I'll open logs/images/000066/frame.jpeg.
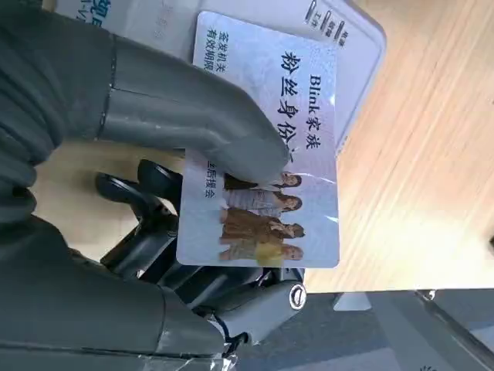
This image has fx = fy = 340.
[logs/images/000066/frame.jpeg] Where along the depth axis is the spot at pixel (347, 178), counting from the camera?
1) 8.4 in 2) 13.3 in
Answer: 1) 8.4 in
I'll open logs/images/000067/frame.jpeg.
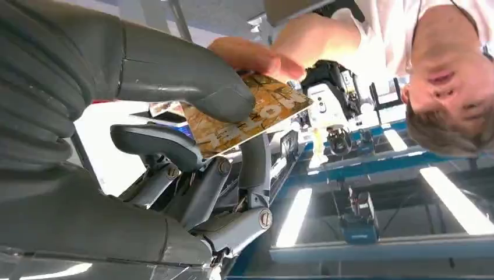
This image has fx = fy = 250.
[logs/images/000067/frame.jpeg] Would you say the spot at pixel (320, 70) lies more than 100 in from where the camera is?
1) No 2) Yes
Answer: 1) No
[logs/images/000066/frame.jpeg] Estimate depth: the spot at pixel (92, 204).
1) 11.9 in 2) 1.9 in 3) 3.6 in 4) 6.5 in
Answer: 4) 6.5 in
